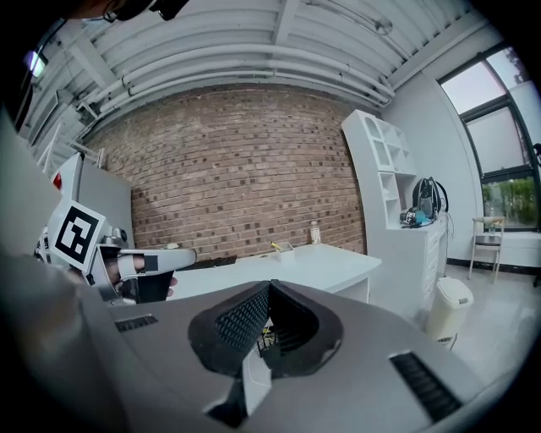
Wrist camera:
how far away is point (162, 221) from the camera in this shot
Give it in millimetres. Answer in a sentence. From where the picture was taken, point (162, 221) is about 834 mm away.
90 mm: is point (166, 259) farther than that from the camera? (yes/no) Yes
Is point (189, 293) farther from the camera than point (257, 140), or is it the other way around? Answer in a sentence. As for point (189, 293) and point (257, 140), the farther away is point (257, 140).
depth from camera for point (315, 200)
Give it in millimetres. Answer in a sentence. Seen from the camera, point (315, 200) lies at a depth of 1067 mm.
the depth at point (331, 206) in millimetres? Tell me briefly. The camera's distance to point (331, 206) comes out to 1096 mm.
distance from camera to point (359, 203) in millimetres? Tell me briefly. Measured from the camera, point (359, 203) is 1162 mm away.
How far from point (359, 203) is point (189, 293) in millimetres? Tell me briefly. Straight-line distance, point (189, 293) to point (359, 203): 1529 mm.
